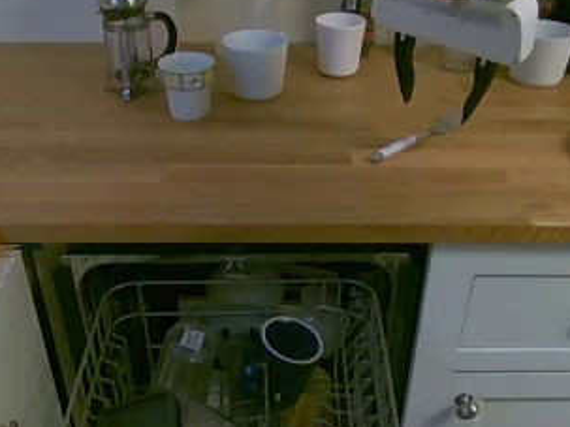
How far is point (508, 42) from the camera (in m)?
0.830
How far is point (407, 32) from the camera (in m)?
0.915
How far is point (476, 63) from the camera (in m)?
0.879
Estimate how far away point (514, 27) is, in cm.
81.0
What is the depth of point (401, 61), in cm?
94.5
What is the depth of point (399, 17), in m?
0.901
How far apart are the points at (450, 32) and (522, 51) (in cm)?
8.8
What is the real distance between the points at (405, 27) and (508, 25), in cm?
13.3
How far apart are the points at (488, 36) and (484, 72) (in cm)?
4.8
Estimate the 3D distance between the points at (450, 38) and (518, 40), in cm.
8.5
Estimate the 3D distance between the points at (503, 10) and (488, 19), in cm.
2.9
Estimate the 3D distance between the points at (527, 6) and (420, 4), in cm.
12.6
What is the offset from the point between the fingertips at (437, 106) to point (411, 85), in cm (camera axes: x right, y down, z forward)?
-3.4, -2.8, 0.3
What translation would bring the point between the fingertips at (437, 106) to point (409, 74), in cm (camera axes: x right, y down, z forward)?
-3.9, -3.7, -1.6
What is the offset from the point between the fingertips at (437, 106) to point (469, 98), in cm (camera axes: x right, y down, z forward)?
2.7, 0.4, -5.1
